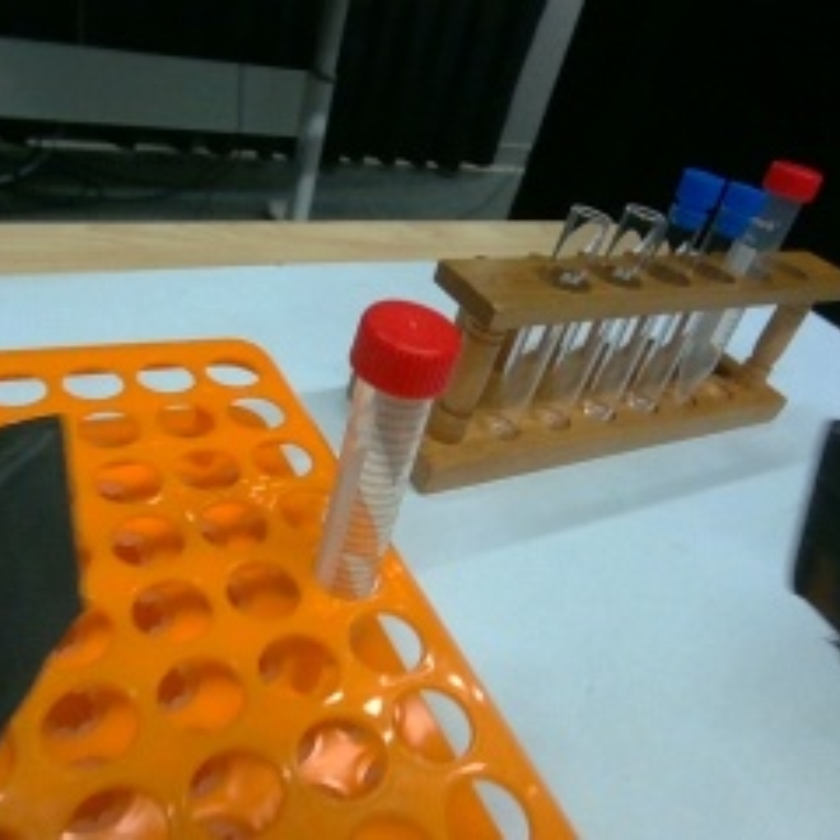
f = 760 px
depth reading for the orange rack @ (148, 579) (centimetres) ... 17.9
the red cap @ (407, 351) width, estimated (centimetres) ... 2.0
the red cap @ (407, 351) depth from viewpoint (centimetres) ... 14.8
depth at the wooden rack @ (624, 299) (centimetres) ... 28.7
